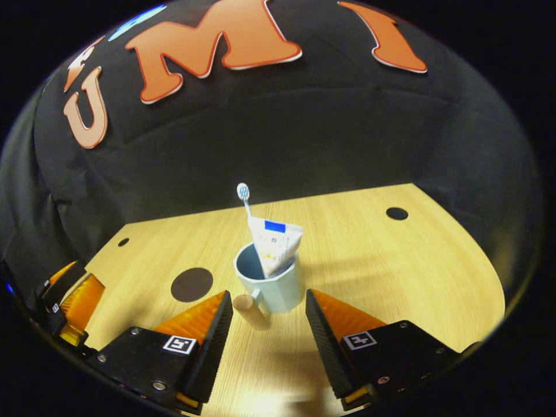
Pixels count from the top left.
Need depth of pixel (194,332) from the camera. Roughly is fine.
Around 3 inches
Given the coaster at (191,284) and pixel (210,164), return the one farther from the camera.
Pixel (210,164)
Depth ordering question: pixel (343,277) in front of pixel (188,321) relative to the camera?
Nope
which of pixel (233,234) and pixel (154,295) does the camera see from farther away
Pixel (233,234)
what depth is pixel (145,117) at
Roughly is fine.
Around 13 inches
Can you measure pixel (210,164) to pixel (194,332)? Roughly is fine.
Around 18 inches
